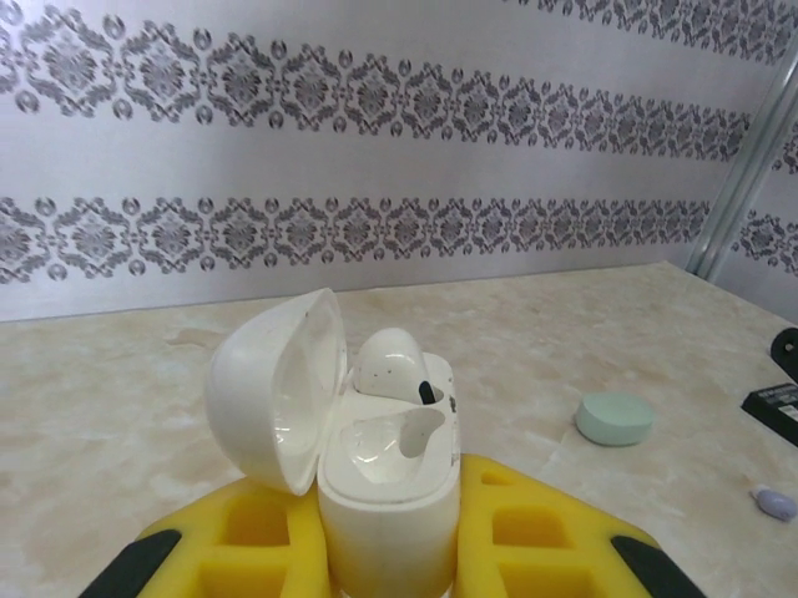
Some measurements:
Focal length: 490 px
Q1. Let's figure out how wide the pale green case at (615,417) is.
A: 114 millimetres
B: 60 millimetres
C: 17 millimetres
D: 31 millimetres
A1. B

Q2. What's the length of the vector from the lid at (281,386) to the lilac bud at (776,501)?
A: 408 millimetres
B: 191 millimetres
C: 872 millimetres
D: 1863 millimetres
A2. A

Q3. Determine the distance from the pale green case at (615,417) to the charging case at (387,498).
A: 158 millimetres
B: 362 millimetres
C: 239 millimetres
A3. B

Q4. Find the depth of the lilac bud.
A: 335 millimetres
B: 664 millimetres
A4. A

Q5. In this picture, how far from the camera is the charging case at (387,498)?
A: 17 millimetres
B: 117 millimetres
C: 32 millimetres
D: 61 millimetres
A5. D

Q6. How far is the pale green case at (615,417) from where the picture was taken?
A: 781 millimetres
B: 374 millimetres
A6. B

